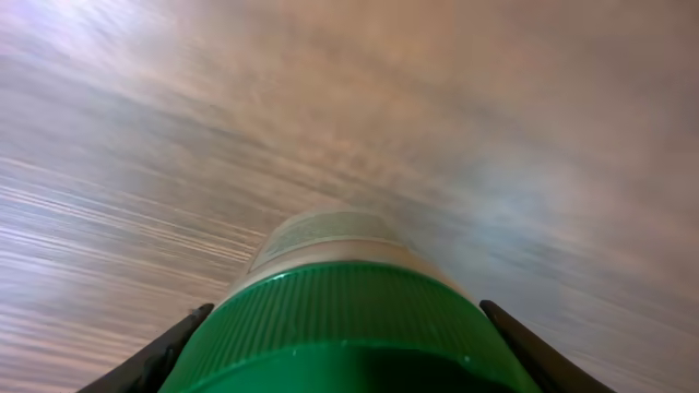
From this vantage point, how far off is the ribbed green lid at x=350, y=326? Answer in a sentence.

The distance from the camera to the ribbed green lid at x=350, y=326 is 58 mm.

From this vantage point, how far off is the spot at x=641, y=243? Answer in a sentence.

The distance from the camera to the spot at x=641, y=243 is 222 mm.

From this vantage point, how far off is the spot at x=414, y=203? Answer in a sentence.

The distance from the camera to the spot at x=414, y=203 is 192 mm.

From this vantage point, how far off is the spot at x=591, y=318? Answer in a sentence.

The distance from the camera to the spot at x=591, y=318 is 232 mm.

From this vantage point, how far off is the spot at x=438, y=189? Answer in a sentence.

The distance from the camera to the spot at x=438, y=189 is 192 mm.

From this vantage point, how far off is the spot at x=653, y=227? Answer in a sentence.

The distance from the camera to the spot at x=653, y=227 is 220 mm.

